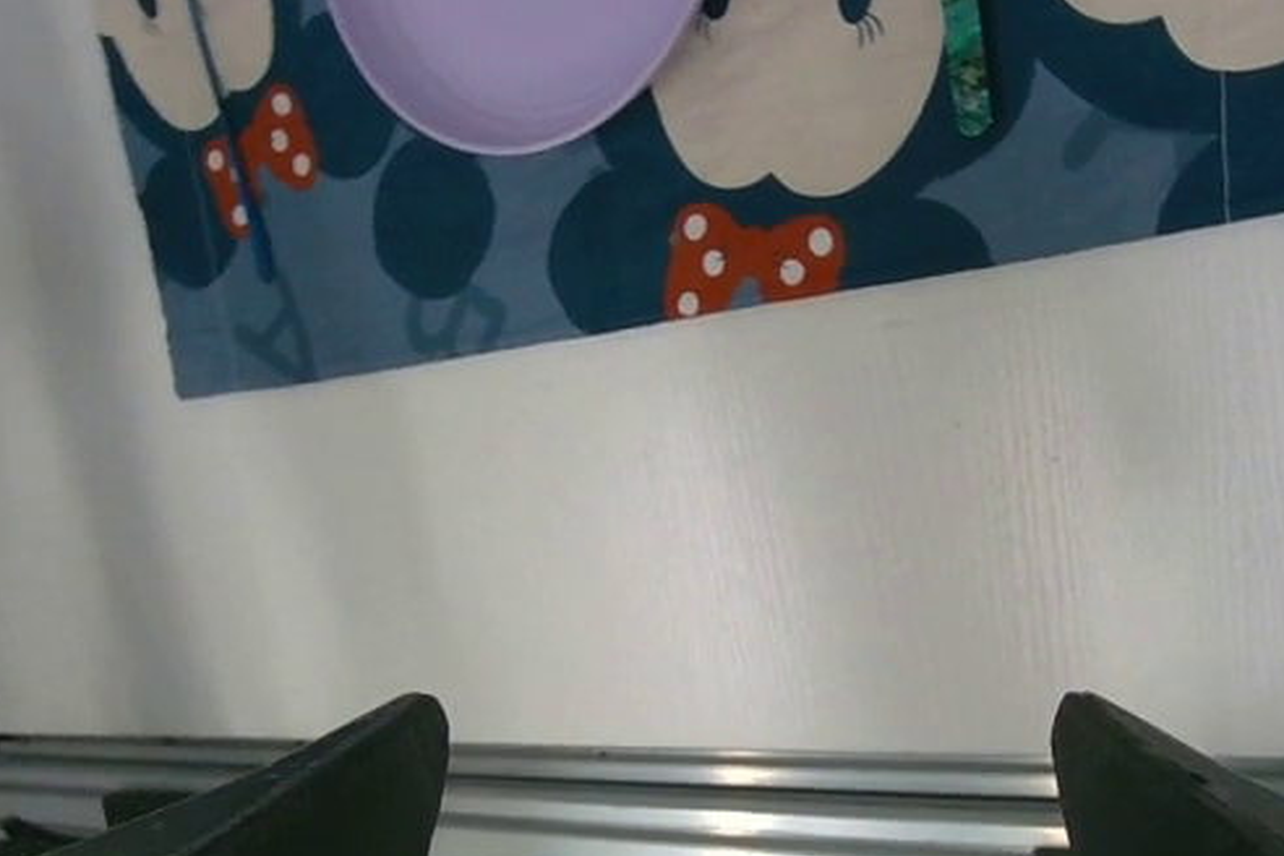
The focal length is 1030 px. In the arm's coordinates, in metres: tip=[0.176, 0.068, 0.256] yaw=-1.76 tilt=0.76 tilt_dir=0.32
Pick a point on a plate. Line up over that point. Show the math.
Plate: at (502, 43)
Where the gripper would land: (1047, 483)
Offset right in the image ≈ -0.234 m
Offset up in the image ≈ 0.171 m
Image right, in the arm's axes = (cos(yaw), sin(yaw)) = (cos(-1.76), sin(-1.76)) = (-0.188, -0.982)
Image up, in the arm's axes = (-sin(yaw), cos(yaw)) = (0.982, -0.188)
Move = offset right × image right + offset up × image up = -0.234 × (-0.188, -0.982) + 0.171 × (0.982, -0.188) = (0.212, 0.198) m
Goal = tip + move = (0.176, 0.068) + (0.212, 0.198) = (0.388, 0.266) m
Length of the move = √(0.212² + 0.198²) = 0.290 m
Lined up already (within 0.02 m)? 0.290 ≥ 0.02, so no
